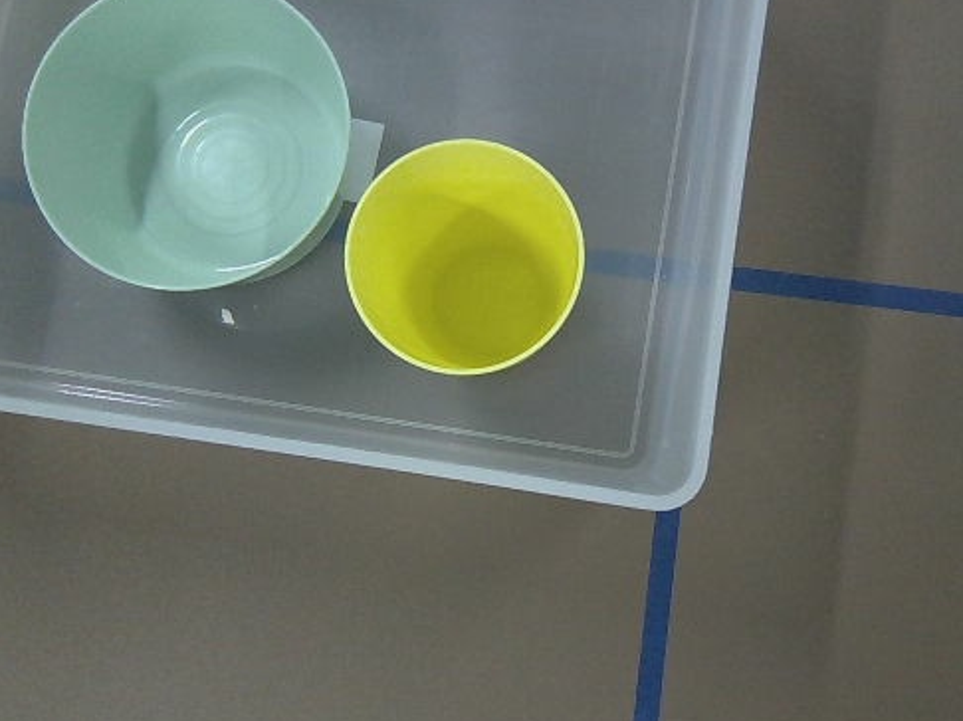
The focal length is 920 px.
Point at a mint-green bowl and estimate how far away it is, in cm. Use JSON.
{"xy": [187, 127], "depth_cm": 37.8}
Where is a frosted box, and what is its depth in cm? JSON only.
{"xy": [734, 208], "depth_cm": 28.0}
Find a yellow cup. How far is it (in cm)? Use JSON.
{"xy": [462, 254], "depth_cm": 36.7}
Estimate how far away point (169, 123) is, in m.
0.378
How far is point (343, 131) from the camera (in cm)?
34.5
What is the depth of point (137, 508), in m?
0.363
